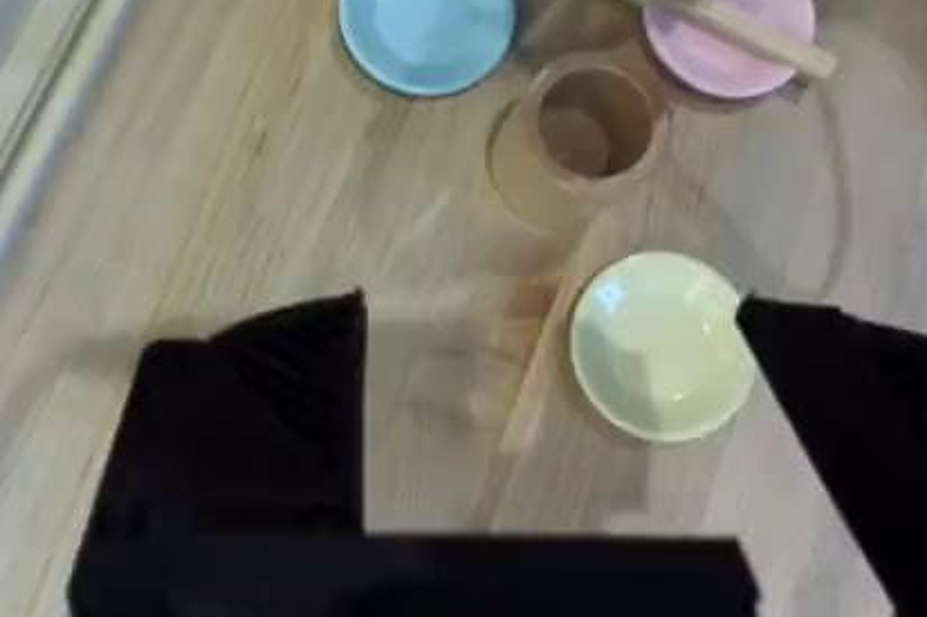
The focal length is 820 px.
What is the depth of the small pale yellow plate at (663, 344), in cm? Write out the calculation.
True size ≈ 8.0 cm
Opposite edges: (635, 253), (683, 440)
Apparent size = √((683 − 635)² + (440 − 253)²) = 193 px
Depth = focal length × true size ÷ apparent size = 820 × 8.0 ÷ 193 = 34.0 cm
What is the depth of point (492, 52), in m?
0.36
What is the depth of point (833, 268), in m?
0.37
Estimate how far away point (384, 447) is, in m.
0.34
